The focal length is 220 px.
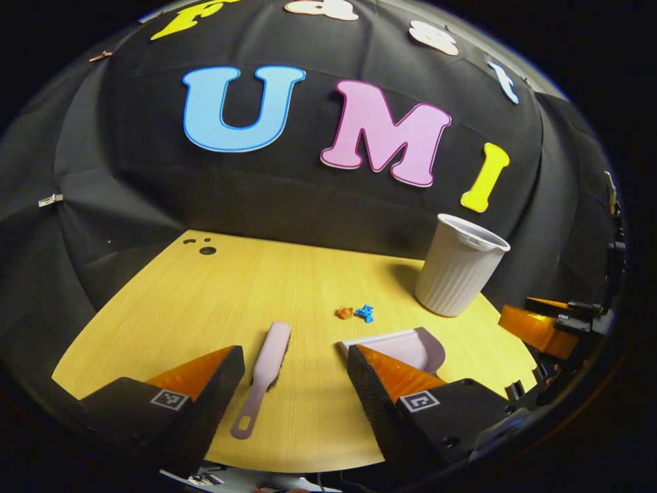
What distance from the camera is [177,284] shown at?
0.435 meters

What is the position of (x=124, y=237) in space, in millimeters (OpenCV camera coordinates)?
(-784, -48, 577)

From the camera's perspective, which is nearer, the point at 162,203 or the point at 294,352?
the point at 294,352

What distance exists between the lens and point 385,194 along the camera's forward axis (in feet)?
2.141

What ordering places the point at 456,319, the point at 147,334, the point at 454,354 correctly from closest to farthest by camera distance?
the point at 147,334
the point at 454,354
the point at 456,319

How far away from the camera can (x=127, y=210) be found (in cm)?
52.5

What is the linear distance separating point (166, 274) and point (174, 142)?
1.458 ft

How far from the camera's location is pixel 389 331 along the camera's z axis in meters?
0.456

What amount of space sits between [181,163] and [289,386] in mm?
704

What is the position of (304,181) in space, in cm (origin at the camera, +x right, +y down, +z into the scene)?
(-6.6, -21.4, 60.8)

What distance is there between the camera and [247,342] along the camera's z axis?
0.346m

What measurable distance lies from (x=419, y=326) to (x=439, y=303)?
0.301ft

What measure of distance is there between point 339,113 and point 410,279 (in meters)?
0.612

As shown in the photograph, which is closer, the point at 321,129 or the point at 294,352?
the point at 294,352

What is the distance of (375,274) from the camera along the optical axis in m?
0.682

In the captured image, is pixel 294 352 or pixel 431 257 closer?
pixel 294 352

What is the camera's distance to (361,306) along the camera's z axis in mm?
521

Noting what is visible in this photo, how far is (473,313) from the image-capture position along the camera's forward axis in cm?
58.1

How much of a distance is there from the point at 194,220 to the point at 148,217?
0.200 meters

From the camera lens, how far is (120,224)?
1.770 feet

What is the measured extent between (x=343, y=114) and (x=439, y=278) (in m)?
0.541

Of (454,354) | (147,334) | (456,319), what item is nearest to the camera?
(147,334)

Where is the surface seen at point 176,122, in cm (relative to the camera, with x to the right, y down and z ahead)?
(-40.9, -41.4, 41.6)
